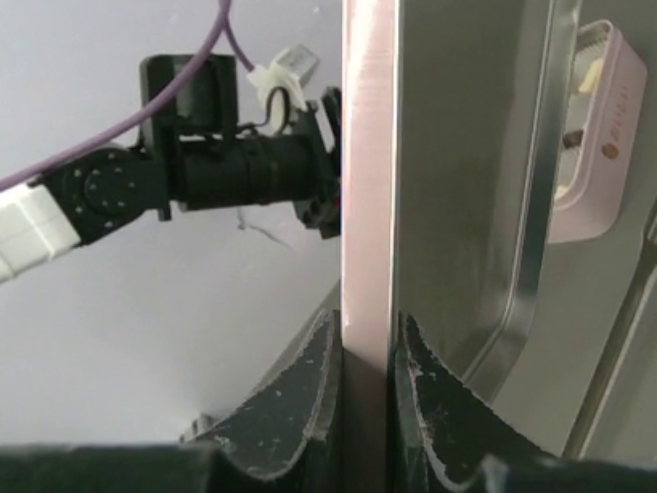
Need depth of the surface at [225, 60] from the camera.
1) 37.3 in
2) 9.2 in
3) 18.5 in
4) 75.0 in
3
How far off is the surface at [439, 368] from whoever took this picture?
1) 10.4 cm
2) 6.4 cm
1
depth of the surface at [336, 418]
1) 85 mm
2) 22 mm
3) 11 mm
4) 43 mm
1
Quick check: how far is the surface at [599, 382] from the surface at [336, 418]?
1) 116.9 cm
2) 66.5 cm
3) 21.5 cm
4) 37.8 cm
4
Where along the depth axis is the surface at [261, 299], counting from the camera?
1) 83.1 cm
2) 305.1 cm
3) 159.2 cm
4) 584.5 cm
1
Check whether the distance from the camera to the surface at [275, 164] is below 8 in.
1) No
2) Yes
1
